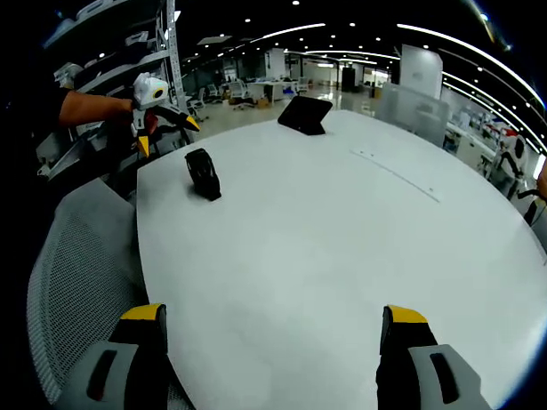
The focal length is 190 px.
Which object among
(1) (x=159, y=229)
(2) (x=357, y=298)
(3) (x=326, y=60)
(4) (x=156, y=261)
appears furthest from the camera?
(3) (x=326, y=60)

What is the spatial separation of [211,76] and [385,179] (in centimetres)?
586.6

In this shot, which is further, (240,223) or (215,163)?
(215,163)

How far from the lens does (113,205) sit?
0.302 meters

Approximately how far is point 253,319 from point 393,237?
0.809 ft

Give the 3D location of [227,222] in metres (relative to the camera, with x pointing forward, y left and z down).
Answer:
(0.309, 0.078, 0.030)

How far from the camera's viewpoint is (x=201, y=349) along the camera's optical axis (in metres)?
0.156

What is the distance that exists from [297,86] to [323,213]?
5172mm

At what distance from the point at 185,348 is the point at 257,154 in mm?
458

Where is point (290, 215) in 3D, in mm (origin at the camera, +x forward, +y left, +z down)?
(313, -28, 18)

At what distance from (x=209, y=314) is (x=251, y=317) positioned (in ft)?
0.172

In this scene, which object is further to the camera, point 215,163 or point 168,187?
point 215,163

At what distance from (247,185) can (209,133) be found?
2.753 m

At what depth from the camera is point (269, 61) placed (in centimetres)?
458.6

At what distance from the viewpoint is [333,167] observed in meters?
0.425

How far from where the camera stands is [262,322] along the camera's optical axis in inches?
7.27

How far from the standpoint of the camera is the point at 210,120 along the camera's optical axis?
11.148 feet

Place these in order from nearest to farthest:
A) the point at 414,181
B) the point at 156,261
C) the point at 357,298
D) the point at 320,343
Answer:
the point at 320,343
the point at 357,298
the point at 156,261
the point at 414,181

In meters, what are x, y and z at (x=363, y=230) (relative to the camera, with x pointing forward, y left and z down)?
(0.278, -0.145, 0.040)

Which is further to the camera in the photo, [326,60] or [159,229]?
[326,60]

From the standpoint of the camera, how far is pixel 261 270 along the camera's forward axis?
0.238 meters

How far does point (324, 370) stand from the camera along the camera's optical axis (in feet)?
0.445

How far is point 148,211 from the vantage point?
354 mm
